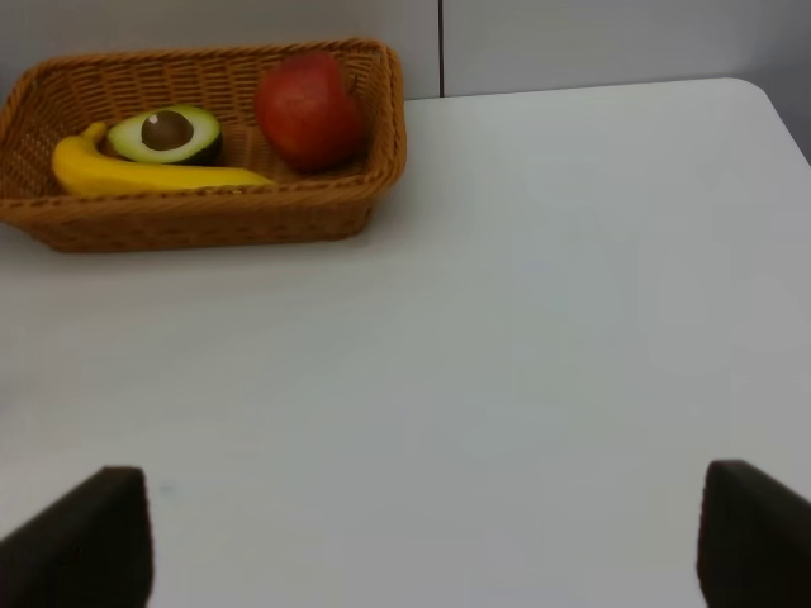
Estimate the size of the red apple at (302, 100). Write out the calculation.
Actual span ≈ 7.9 cm
Edges: (283, 62), (334, 164)
Span in pixels = √((334 - 283)² + (164 - 62)²) = 114 px
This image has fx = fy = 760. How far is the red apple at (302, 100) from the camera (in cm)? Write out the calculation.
Distance = focal length × actual span / span in pixels = 760 × 7.9 / 114 = 52.7 cm
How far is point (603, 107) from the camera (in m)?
0.65
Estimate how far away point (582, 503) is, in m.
0.40
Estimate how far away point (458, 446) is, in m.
0.42
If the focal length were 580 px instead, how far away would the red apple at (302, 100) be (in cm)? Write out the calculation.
Distance = focal length × actual span / span in pixels = 580 × 7.9 / 114 = 40.2 cm
